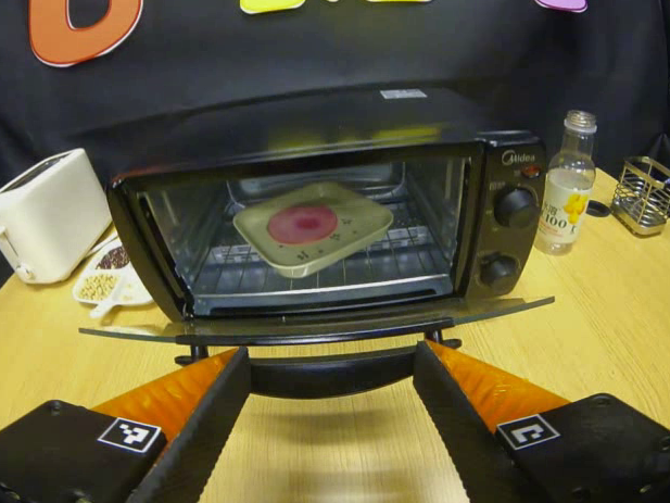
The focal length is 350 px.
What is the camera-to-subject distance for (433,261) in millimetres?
323

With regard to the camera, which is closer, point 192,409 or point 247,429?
point 192,409

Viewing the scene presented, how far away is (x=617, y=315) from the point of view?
269 millimetres

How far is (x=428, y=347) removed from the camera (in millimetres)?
142

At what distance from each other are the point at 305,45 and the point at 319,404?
1.766ft

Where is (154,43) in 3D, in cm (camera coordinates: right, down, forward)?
(-30.0, -37.3, 41.3)

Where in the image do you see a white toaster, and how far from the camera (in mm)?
[45, 215], 347 mm

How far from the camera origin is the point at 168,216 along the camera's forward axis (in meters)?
0.263

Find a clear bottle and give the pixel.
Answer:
[568,184]

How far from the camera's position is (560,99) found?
51.7cm

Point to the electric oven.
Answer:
[338, 226]

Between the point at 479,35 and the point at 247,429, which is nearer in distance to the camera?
the point at 247,429

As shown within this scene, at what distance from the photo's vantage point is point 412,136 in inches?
8.47

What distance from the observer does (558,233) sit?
1.107ft

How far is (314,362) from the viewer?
146 mm

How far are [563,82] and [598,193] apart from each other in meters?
0.270

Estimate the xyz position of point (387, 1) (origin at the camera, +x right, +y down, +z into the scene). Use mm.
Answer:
(86, -443, 409)

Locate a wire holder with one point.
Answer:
[643, 195]

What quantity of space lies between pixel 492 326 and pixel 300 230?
0.218 m

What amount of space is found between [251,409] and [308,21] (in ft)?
1.892

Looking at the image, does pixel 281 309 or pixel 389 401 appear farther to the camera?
pixel 281 309
